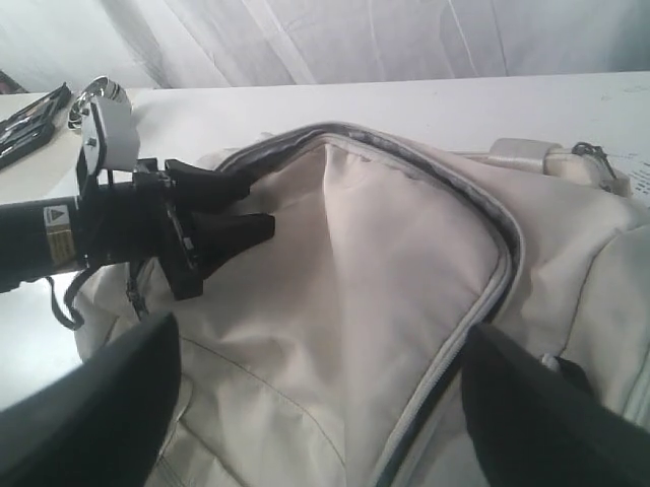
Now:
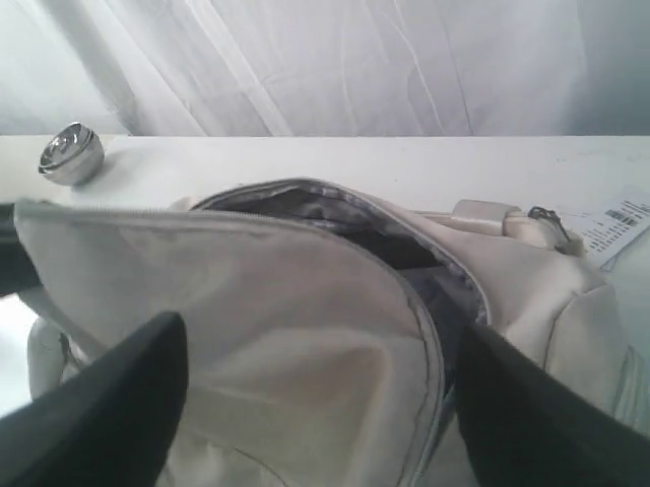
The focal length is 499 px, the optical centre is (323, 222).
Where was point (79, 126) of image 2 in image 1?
[106, 80]
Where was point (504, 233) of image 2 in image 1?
[544, 172]
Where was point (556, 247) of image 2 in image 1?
[600, 185]
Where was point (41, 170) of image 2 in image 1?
[70, 126]
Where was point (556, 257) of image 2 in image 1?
[599, 195]
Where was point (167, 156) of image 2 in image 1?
[192, 108]
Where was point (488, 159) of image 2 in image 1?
[525, 101]
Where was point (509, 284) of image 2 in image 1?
[548, 223]
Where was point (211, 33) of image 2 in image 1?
out of view
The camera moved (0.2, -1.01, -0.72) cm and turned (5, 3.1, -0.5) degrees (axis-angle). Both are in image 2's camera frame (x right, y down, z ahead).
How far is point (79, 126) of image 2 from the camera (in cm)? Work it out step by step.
In image 1: (106, 80)
Lens distortion: small
Without the rotation = (106, 80) rotated by (-5, -3.1, 0.5) degrees = (79, 121)
Shift in y = 121 - 126 = -5 px, too small to triangulate
Depth ≈ 111.6 cm
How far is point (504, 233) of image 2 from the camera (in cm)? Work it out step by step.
In image 1: (544, 172)
Lens distortion: small
Without the rotation = (544, 172) rotated by (-5, -3.1, 0.5) degrees = (512, 218)
Shift in y = 218 - 233 = -15 px
Pixels from centre = 218 - 222 = -4 px
Depth = (focal length × move down - pixels from centre × move ahead) / shift = (499 × (-1.01) - (-4) × (-0.72)) / (-15) = (-503.99 - 2.88) / (-15) = -506.87 / (-15) = 33.8 cm
